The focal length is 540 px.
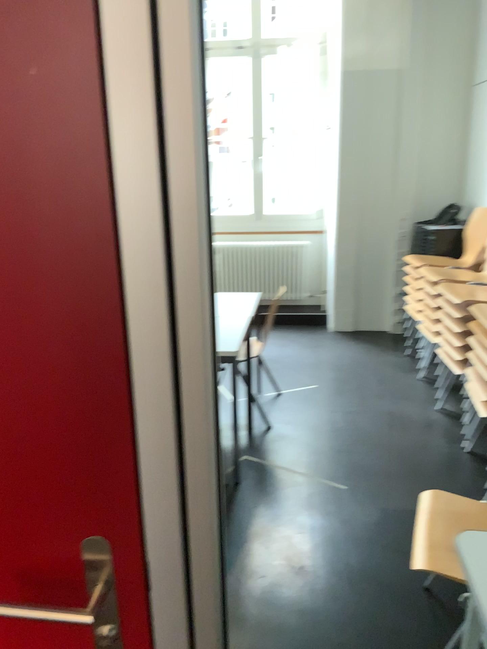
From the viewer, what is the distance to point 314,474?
2.74 m

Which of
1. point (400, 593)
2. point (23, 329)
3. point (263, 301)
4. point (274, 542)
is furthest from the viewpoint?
point (274, 542)

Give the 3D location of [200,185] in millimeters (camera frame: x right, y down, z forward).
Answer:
(-43, -137, 558)

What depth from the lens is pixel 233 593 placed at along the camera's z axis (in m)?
2.10

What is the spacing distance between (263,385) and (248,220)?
499 mm

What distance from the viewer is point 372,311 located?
7.48 ft

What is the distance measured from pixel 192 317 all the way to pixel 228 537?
6.49 ft

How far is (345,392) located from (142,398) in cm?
176

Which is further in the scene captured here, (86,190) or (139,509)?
(139,509)

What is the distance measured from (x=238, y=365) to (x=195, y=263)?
95 cm

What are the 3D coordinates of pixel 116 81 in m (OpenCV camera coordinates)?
(-0.13, -0.24, 0.55)

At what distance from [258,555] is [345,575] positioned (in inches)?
14.3

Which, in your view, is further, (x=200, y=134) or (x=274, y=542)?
(x=274, y=542)

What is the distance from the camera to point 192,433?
2.17ft

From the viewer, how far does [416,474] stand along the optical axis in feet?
8.59

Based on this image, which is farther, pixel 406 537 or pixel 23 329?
pixel 406 537

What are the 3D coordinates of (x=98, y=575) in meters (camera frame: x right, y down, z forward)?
(-0.19, 0.33, 0.70)

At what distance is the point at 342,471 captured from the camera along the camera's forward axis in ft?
9.06

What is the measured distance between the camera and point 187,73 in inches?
20.9

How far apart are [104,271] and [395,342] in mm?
1860

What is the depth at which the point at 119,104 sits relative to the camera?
21.7 inches

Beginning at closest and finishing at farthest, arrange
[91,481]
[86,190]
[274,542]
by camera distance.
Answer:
1. [86,190]
2. [91,481]
3. [274,542]

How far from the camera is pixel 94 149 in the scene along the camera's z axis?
1.86 ft
